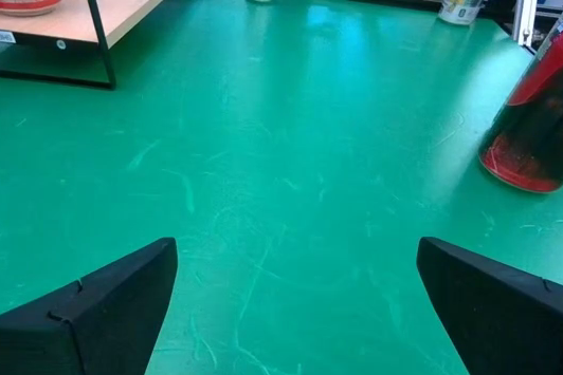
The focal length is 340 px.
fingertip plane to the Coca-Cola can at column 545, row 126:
0.157 meters
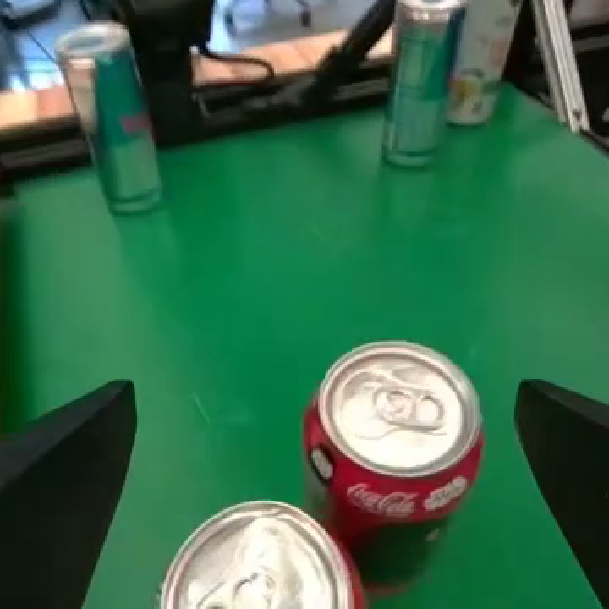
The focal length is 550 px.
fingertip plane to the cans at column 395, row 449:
0.068 meters
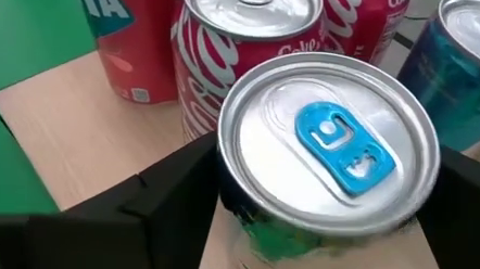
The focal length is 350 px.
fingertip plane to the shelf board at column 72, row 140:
0.093 meters
